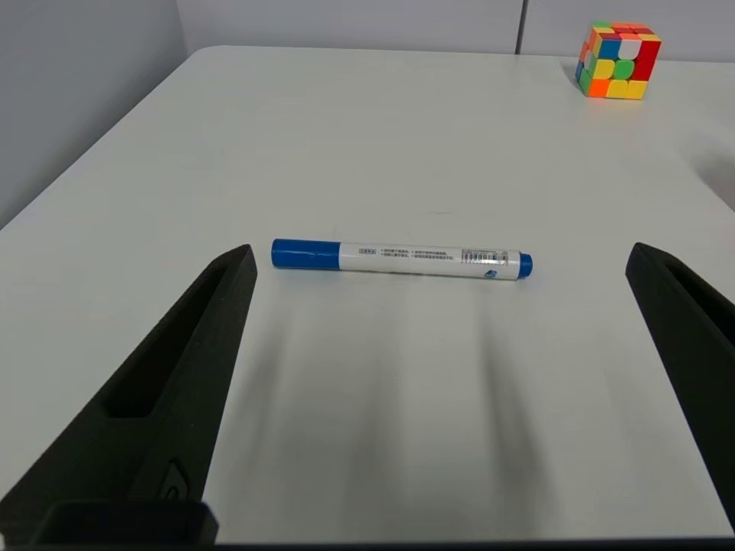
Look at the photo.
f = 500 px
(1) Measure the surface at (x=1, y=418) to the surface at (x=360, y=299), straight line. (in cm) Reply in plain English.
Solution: The distance separating the surface at (x=1, y=418) and the surface at (x=360, y=299) is roughly 16.2 cm.
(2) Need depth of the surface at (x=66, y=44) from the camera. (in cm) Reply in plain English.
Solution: From where the picture was taken, the surface at (x=66, y=44) is about 39.8 cm away.
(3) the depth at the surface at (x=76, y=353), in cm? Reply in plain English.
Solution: In camera coordinates, the surface at (x=76, y=353) has a depth of 24.3 cm.
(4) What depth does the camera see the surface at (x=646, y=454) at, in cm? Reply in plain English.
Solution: Measured from the camera, the surface at (x=646, y=454) is 18.9 cm away.
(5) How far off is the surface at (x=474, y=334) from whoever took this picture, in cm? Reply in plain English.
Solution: The camera sees the surface at (x=474, y=334) at a depth of 24.2 cm.
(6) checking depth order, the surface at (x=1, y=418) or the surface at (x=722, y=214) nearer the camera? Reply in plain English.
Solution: Of the surface at (x=1, y=418) and the surface at (x=722, y=214), the shallower in depth is the surface at (x=1, y=418).
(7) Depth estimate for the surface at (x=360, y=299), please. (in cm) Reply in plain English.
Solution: The photo places the surface at (x=360, y=299) at a depth of 26.4 cm.
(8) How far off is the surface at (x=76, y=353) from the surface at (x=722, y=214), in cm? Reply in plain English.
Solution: In the real scene, the surface at (x=722, y=214) and the surface at (x=76, y=353) are separated by 39.4 cm, point to point.
